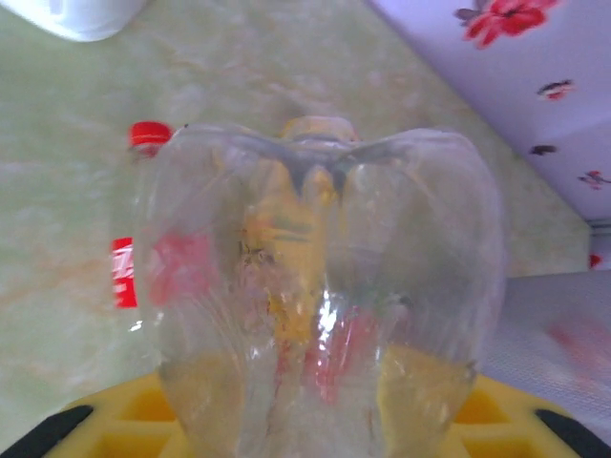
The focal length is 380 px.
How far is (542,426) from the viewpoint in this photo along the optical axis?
0.059 metres

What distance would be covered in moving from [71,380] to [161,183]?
0.494 feet

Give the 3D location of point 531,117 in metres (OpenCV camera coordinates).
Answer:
(0.363, -0.178, 0.598)

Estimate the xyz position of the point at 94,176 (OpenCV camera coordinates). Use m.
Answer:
(-0.158, -0.039, 0.278)

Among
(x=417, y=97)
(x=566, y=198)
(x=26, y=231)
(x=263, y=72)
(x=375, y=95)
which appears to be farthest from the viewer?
(x=566, y=198)

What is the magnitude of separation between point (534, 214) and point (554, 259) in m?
0.100

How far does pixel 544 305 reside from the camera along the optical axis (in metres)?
0.332

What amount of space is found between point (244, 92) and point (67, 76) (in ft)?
0.479

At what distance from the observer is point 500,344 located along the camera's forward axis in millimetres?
337

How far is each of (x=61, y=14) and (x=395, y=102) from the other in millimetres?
365

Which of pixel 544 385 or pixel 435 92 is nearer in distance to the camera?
pixel 544 385

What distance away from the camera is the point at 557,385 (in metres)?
0.278

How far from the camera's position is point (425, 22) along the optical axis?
0.492 meters

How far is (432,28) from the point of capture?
0.498 m

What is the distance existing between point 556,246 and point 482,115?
0.294 metres

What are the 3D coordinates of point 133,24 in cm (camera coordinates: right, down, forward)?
(-14.2, -16.9, 30.6)

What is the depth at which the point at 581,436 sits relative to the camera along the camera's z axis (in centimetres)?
5.7

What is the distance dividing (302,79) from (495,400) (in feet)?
1.264

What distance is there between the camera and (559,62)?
1.635 ft

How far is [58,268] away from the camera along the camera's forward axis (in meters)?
0.259

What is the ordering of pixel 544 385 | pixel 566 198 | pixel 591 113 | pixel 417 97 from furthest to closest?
pixel 566 198, pixel 591 113, pixel 417 97, pixel 544 385

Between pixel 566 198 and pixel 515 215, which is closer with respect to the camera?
pixel 515 215

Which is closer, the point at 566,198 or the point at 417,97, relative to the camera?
the point at 417,97
